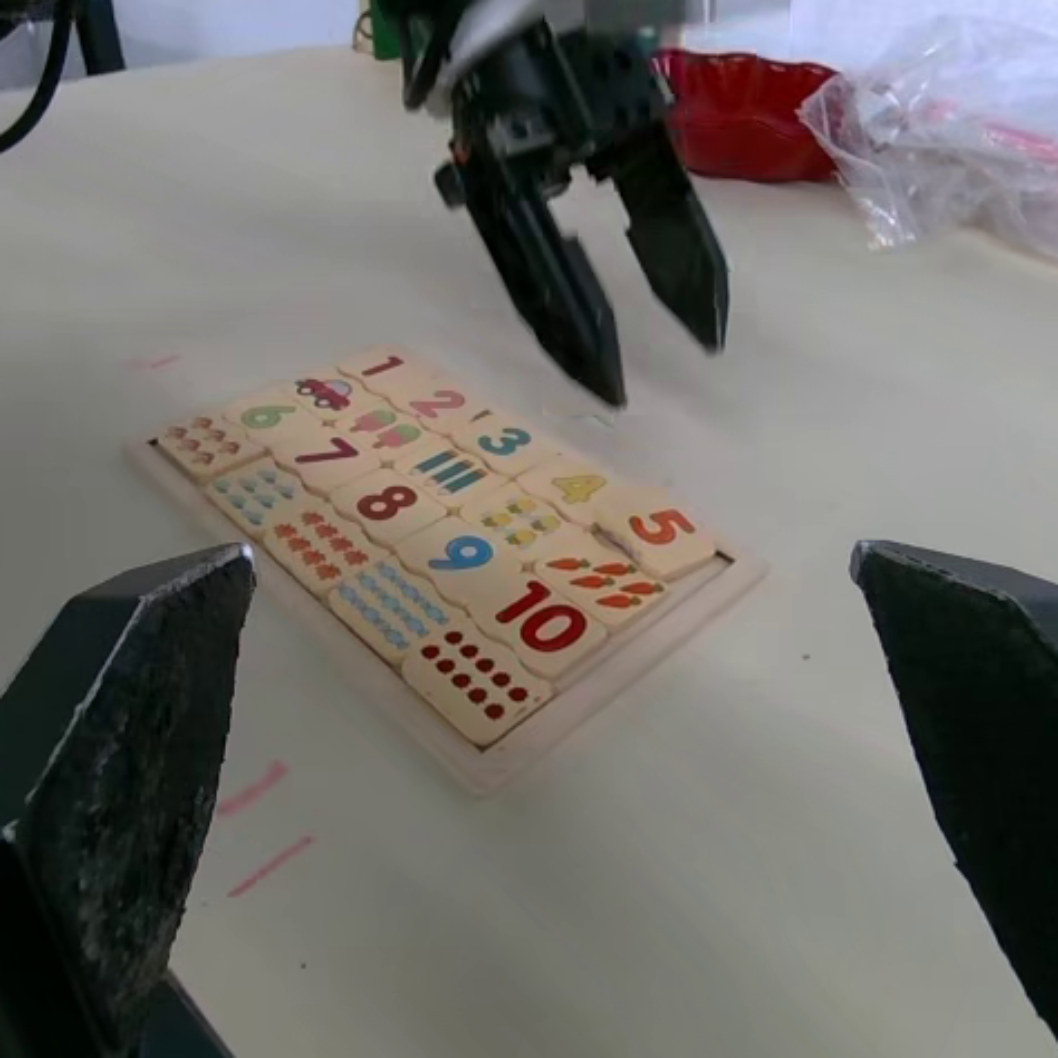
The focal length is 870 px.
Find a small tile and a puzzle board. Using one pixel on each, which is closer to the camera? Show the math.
Small tile: pixel (467, 677), depth ≈ 24.4 cm
Puzzle board: pixel (487, 579), depth ≈ 27.3 cm
Comparison: 24.4 < 27.3
Closer: small tile
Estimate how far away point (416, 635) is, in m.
0.255
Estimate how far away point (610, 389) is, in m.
0.286
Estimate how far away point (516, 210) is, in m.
0.270
